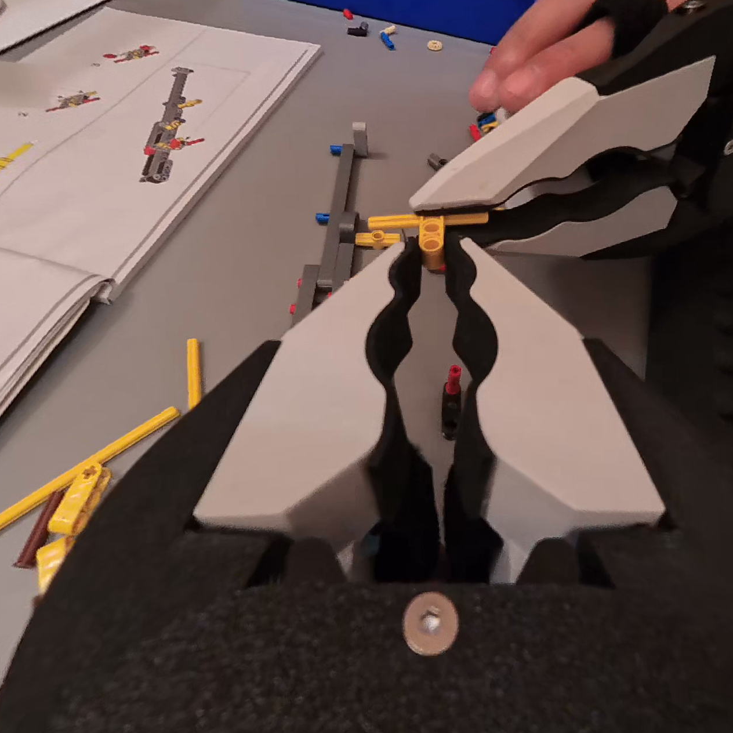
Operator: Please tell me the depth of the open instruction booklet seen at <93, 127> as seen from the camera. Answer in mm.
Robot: 309 mm
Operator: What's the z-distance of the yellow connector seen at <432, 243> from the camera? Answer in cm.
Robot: 13.6 cm
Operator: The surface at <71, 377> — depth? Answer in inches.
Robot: 8.8 in
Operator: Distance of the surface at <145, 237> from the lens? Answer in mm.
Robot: 257 mm
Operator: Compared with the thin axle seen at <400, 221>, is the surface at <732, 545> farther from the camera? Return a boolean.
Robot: False
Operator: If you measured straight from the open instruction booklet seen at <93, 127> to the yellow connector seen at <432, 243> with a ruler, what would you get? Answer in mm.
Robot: 283 mm
